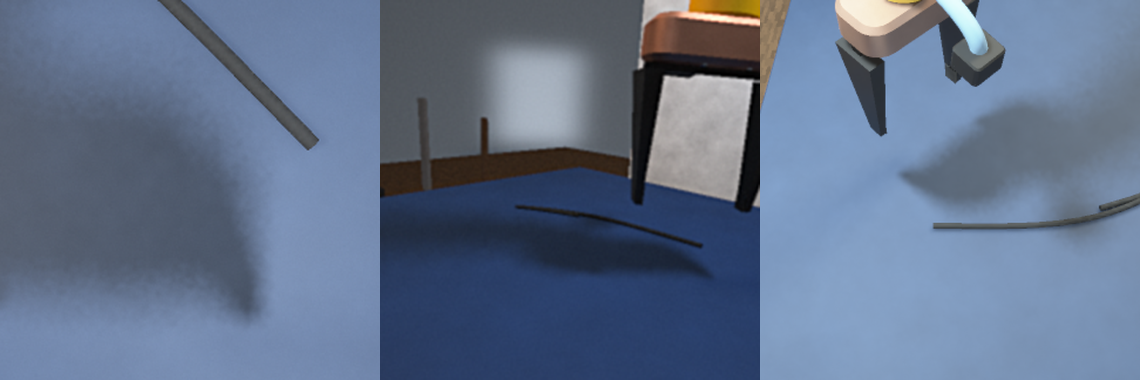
Input: Does the gap between the lens and point 356,196 exceed 30 cm? Reply YES or NO.
Output: NO.
Input: In the actual world, point 356,196 is how far from point 100,134? Tell me briefly.
Output: Straight line: 10.3 cm.
Input: Tell me the distance from the viewpoint to point 284,200. Tell me briefly.
Output: 18.8 cm, roughly.
Input: Taking depth into account, what's the distance between point 370,132 and point 284,200? Answer in a sentence.
Output: I'd say 4.1 cm.
